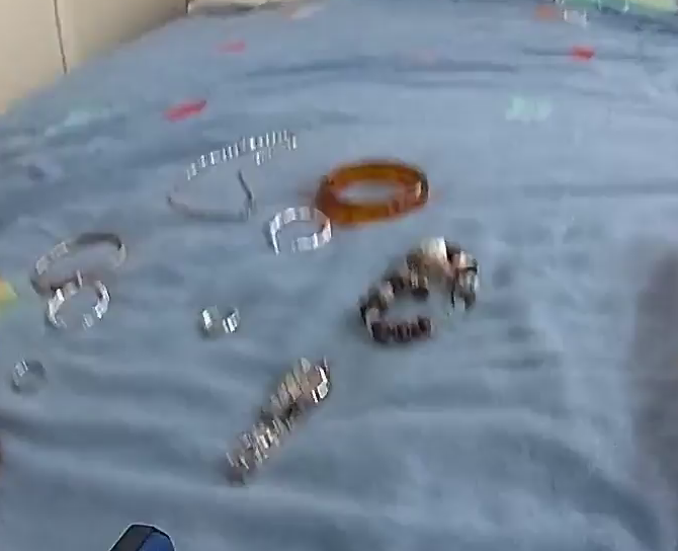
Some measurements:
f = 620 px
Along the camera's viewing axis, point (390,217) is 15.4 in out.
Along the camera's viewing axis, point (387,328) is 11.5 in out.
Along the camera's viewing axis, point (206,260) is 14.9 in out.
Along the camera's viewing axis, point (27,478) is 9.7 in out.
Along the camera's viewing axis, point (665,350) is 10.3 in out.
